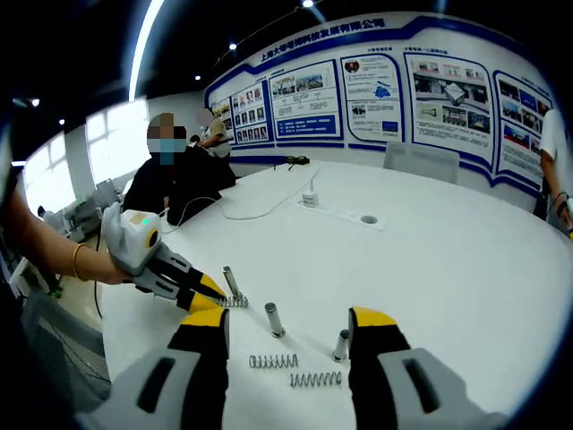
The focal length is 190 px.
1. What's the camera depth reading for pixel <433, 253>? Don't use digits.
twenty-eight centimetres
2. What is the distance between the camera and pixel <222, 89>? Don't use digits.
three hundred thirteen centimetres
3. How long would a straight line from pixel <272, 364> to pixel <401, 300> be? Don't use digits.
nineteen centimetres
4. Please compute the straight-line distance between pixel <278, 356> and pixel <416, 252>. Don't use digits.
thirty centimetres
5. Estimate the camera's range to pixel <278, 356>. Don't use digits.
seventeen centimetres
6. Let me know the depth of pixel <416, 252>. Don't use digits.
thirty centimetres
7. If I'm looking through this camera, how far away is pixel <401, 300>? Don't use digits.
twenty-one centimetres
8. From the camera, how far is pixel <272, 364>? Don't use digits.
sixteen centimetres
